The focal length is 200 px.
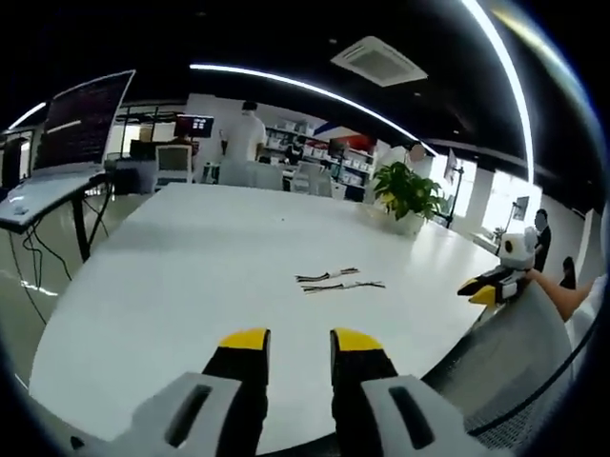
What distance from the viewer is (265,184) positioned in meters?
1.421

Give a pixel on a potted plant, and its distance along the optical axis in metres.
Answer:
(408, 193), 0.793 metres

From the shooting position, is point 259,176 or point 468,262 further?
point 259,176

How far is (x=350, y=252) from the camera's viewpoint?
52.1 cm

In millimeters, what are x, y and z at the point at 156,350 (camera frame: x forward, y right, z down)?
(146, -156, 122)

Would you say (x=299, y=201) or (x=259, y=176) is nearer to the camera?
(x=299, y=201)

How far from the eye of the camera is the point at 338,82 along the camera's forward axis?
117.11 inches

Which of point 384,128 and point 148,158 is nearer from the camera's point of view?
point 148,158

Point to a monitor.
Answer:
(84, 119)

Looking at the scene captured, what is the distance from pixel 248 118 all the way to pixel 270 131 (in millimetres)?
2708

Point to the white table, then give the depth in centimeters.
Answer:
(172,276), 26.9 centimeters

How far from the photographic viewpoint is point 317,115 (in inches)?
180.12

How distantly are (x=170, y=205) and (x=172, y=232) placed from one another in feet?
0.809

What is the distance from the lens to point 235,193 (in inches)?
35.94

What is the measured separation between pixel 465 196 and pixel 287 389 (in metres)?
5.461

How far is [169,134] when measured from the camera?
342.7 cm

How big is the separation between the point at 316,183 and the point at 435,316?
9.640 feet

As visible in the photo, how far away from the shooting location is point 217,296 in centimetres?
26.1

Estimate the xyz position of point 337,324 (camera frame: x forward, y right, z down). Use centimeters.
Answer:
(26.3, 4.9, 12.4)

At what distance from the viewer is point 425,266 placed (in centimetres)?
54.2
